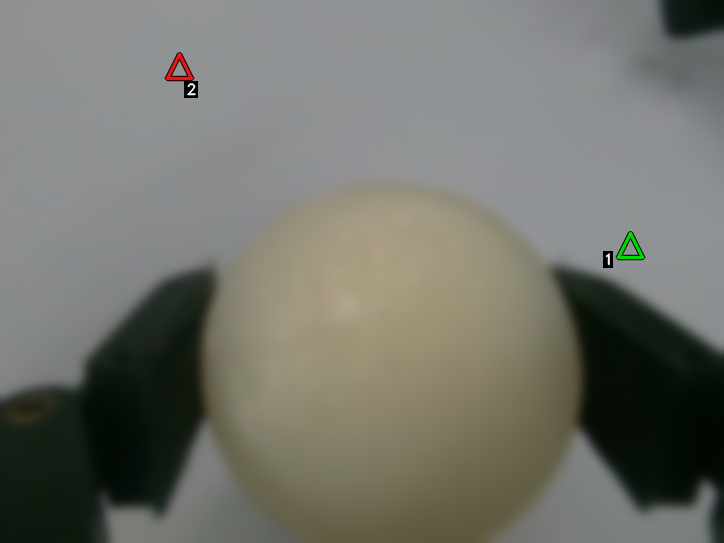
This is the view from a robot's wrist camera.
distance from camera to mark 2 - 226 mm.
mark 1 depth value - 196 mm.
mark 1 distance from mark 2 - 211 mm.
